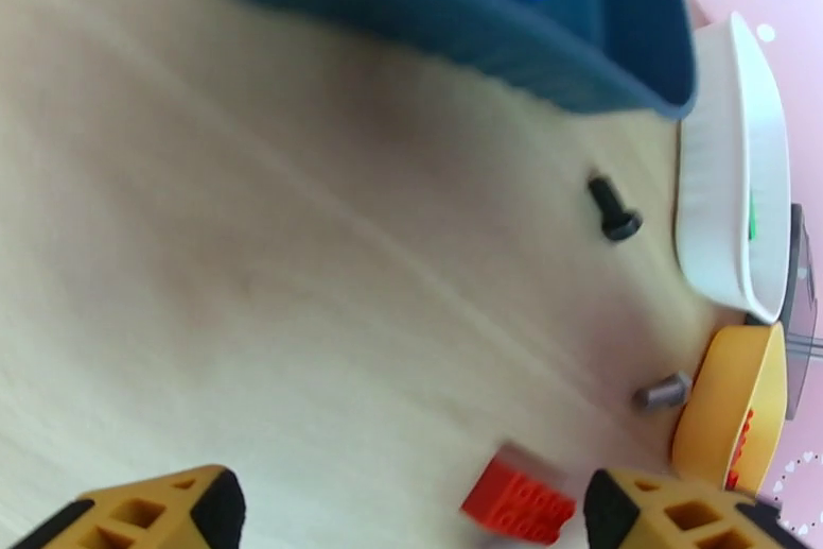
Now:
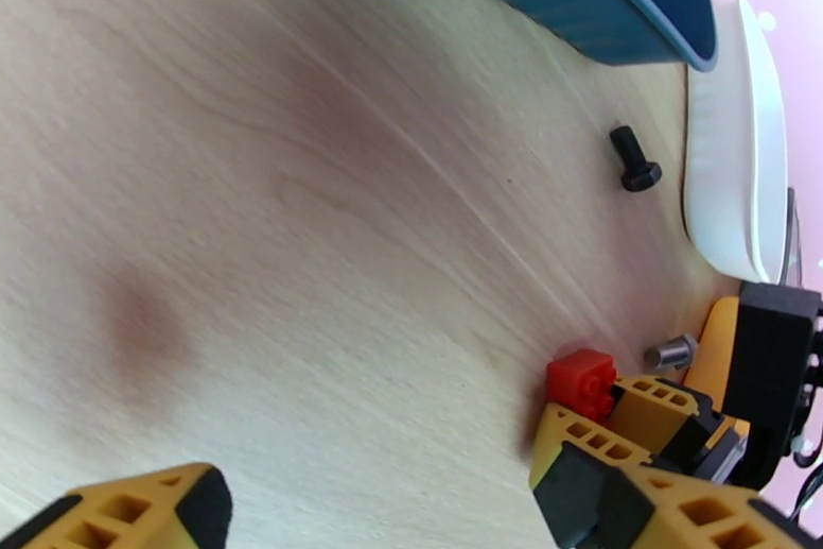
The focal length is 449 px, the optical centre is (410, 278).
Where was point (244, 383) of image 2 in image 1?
[228, 448]
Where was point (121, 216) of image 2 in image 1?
[112, 311]
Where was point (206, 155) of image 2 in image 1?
[179, 256]
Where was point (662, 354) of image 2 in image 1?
[651, 395]
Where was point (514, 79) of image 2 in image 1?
[480, 144]
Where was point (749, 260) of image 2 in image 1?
[742, 296]
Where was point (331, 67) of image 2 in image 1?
[289, 161]
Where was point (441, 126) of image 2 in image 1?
[401, 205]
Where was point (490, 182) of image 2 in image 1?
[454, 253]
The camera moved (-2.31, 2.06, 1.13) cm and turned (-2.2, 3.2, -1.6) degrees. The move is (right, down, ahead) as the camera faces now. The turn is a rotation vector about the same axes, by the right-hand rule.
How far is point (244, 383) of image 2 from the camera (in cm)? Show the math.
Match in image 1: (228, 448)
Lens distortion: too large to triangulate
Depth ≈ 12.7 cm
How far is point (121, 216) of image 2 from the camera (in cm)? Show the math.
Match in image 1: (112, 311)
Lens distortion: too large to triangulate
Depth ≈ 10.2 cm
